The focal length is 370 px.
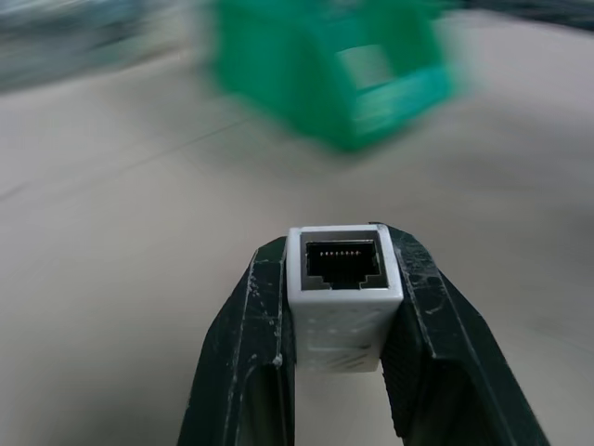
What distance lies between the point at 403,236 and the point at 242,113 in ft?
0.79

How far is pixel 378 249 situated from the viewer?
73mm

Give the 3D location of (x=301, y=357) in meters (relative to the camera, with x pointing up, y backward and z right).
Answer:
(-0.029, -0.080, 0.001)

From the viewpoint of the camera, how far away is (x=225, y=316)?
0.210 feet

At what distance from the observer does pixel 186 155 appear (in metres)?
0.25

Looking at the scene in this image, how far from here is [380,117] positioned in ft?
0.78

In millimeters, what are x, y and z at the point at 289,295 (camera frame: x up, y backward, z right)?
(-13, -68, -1)

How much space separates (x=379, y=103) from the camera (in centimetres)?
23.5

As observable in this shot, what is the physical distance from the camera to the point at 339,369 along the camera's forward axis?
0.08 m

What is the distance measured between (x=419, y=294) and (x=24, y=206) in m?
0.22

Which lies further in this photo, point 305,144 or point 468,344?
point 305,144

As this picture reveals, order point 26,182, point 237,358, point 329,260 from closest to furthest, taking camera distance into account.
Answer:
point 237,358, point 329,260, point 26,182

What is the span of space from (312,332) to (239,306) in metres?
0.02

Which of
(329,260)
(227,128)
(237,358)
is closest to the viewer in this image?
(237,358)

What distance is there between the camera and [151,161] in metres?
0.24

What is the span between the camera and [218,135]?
26.9cm

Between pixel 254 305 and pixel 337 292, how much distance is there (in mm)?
15

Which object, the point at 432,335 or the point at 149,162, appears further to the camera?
the point at 149,162

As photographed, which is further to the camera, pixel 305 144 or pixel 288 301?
pixel 305 144

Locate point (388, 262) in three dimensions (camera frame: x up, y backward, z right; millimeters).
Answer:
(-7, -71, 18)

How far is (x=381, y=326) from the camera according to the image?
7.1 cm
